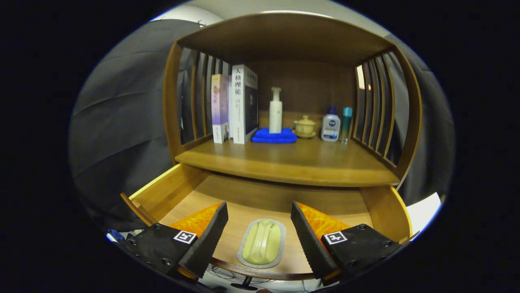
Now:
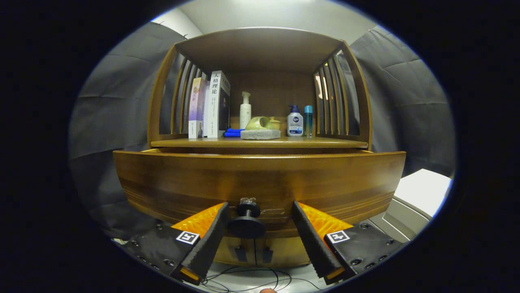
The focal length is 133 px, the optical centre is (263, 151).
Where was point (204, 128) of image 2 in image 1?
[230, 130]
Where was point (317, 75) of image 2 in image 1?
[359, 68]
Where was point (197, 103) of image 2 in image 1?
[220, 105]
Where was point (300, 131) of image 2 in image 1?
[335, 136]
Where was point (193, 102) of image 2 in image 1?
[215, 104]
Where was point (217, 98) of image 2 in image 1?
[242, 99]
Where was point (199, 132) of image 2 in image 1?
[225, 135]
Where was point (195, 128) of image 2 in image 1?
[220, 133]
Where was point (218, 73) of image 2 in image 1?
[240, 68]
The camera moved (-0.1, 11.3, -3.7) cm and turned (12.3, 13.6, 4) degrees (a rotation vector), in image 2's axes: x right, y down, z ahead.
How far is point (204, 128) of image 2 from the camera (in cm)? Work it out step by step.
Same point in image 1: (230, 130)
Lens distortion: too large to triangulate
Depth by eye ≈ 42.6 cm
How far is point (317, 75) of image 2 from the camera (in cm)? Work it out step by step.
Same point in image 1: (359, 68)
Lens distortion: too large to triangulate
Depth by eye ≈ 48.8 cm
